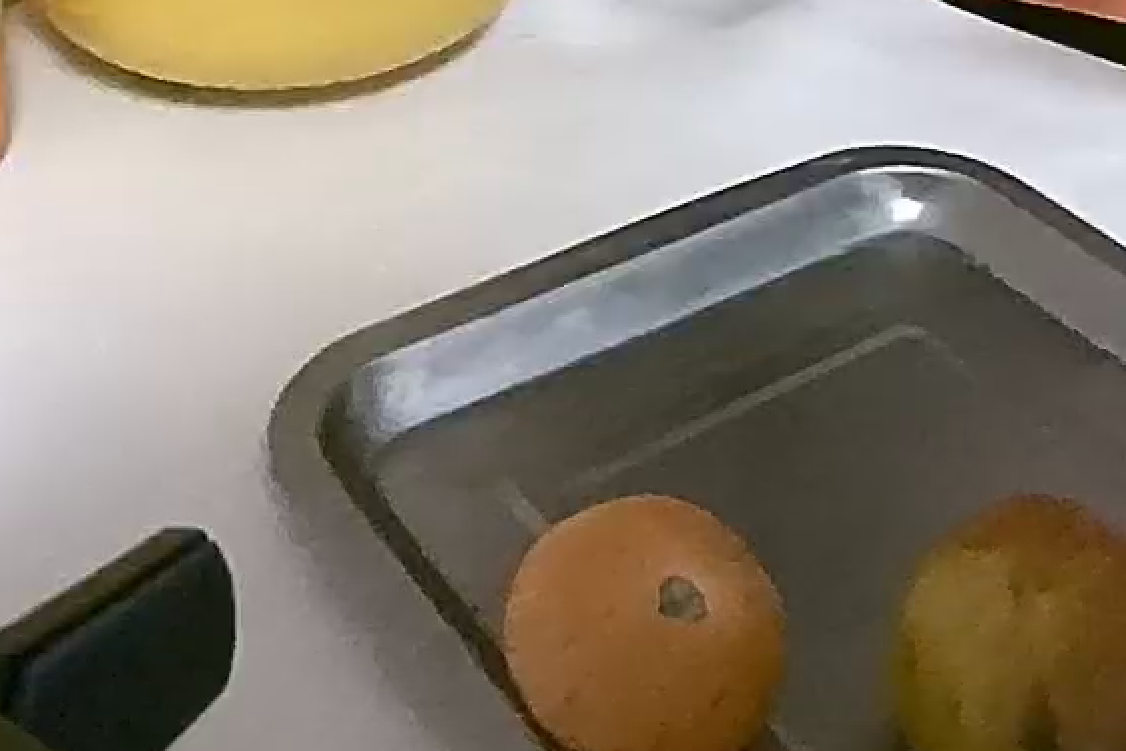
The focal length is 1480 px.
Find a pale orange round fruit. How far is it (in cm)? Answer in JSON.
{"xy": [642, 626], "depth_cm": 22.8}
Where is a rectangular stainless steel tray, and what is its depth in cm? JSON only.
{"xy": [842, 355], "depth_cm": 34.5}
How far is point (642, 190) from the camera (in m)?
0.416
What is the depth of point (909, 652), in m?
0.224
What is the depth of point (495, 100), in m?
0.451
